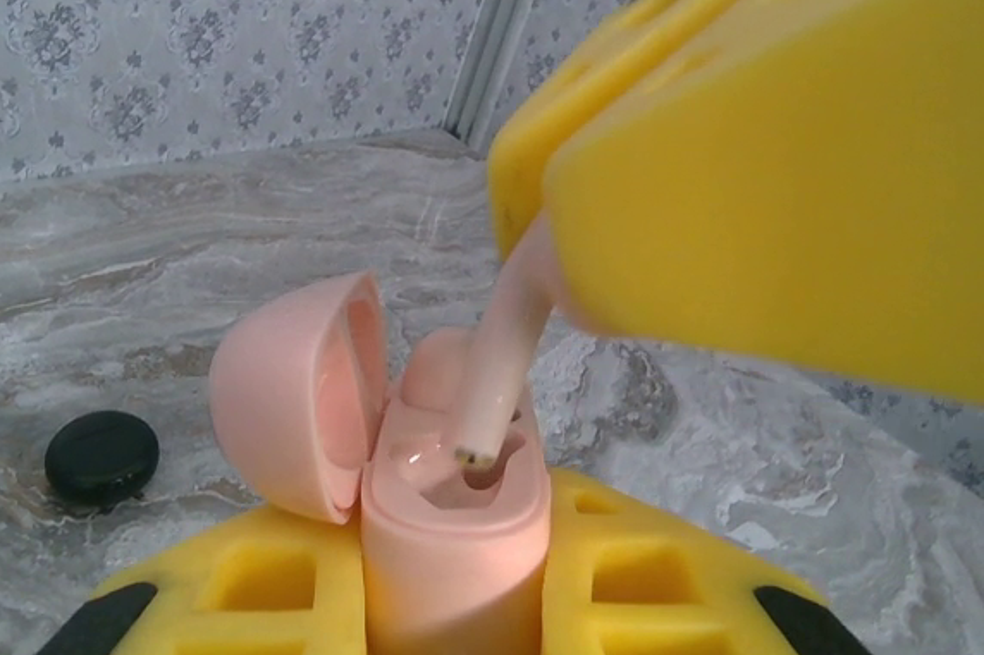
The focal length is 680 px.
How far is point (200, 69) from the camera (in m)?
0.58
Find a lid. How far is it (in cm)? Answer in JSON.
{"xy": [298, 380], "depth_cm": 6.4}
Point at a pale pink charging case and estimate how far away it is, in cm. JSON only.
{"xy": [313, 425], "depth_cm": 6.3}
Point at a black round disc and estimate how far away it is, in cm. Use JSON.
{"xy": [102, 458], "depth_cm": 31.4}
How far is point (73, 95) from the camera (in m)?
0.51
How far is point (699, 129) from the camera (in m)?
0.05
